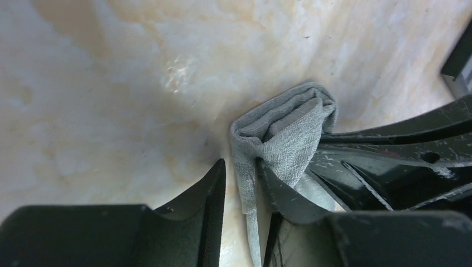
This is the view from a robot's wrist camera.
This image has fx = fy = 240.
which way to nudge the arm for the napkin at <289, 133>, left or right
right
